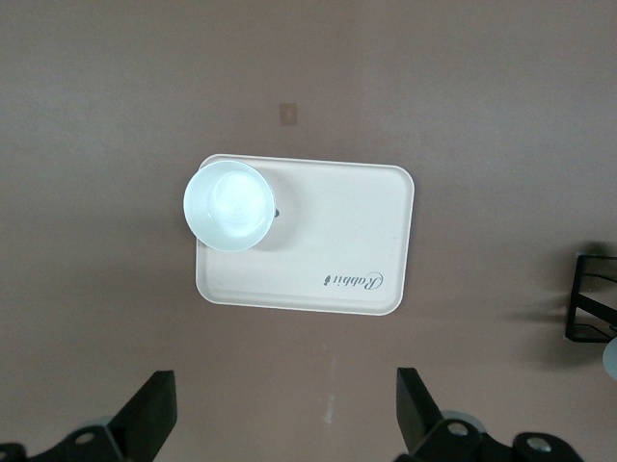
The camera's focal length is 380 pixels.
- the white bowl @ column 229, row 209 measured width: 121 millimetres.
